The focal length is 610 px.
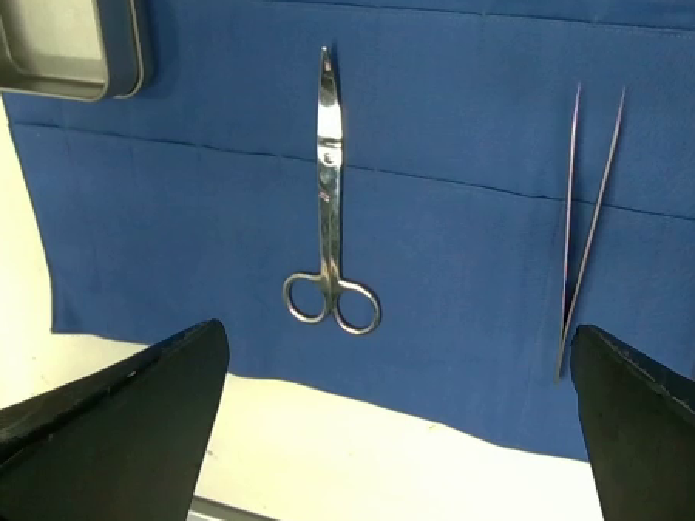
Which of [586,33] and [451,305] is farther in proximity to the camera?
[451,305]

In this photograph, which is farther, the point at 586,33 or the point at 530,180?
the point at 530,180

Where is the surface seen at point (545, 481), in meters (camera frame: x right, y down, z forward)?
(0.102, 0.114, 0.301)

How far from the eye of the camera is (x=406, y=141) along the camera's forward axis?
0.834 ft

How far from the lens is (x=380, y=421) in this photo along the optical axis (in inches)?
13.00

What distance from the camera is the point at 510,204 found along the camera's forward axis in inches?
9.67

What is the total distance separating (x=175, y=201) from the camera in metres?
0.320

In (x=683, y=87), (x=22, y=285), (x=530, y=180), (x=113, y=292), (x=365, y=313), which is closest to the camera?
(x=683, y=87)

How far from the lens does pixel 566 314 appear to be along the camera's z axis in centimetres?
25.5

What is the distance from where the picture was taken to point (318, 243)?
294 mm

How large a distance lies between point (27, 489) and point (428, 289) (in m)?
0.215

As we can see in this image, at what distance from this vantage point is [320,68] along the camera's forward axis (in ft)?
0.837

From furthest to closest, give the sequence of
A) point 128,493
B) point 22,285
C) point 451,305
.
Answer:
point 22,285
point 451,305
point 128,493

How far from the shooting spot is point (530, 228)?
0.807 ft

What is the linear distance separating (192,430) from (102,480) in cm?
3.5

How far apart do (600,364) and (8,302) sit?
0.401 metres

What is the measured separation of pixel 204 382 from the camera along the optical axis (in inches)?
5.47

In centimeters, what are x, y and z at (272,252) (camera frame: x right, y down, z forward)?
(-3.6, -0.4, 30.8)

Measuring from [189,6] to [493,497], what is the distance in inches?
11.17

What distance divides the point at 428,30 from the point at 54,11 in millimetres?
185

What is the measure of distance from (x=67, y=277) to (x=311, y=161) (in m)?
0.189

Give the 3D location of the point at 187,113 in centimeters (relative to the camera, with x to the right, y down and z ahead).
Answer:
(-7.4, -6.9, 29.3)

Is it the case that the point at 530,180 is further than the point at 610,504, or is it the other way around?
the point at 530,180
